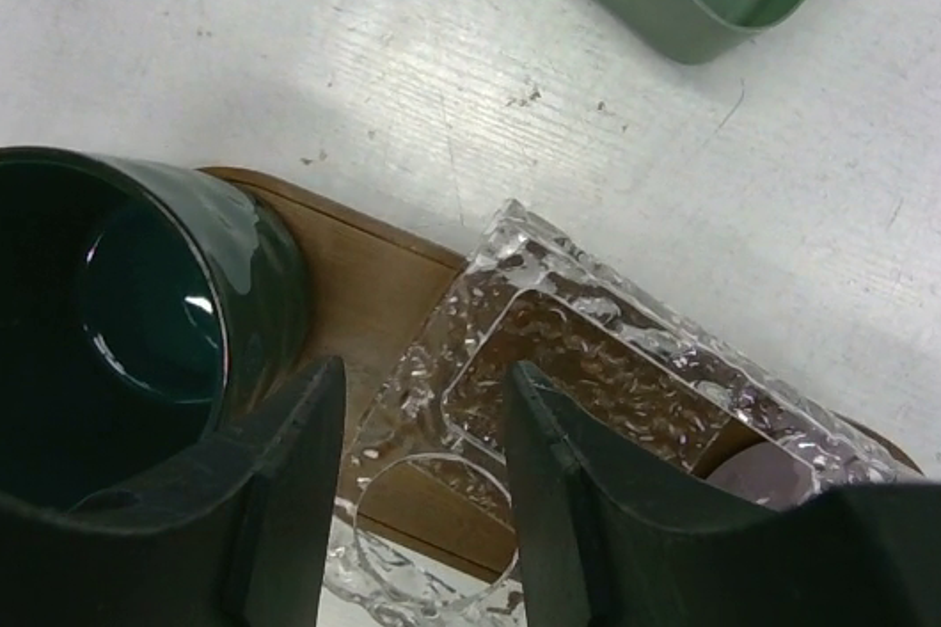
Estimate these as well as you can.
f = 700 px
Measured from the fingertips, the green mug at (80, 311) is 137 millimetres away.
